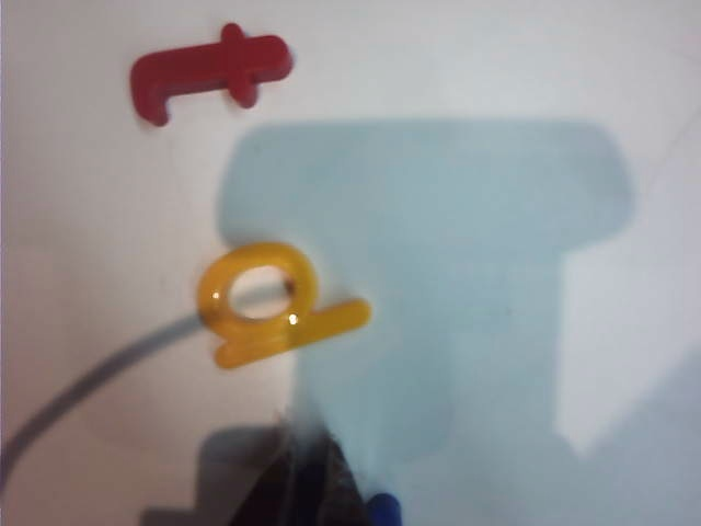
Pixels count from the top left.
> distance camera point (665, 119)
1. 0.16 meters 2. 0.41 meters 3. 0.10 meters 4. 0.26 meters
3
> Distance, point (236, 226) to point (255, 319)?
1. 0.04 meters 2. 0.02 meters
2
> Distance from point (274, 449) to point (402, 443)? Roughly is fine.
0.03 meters.
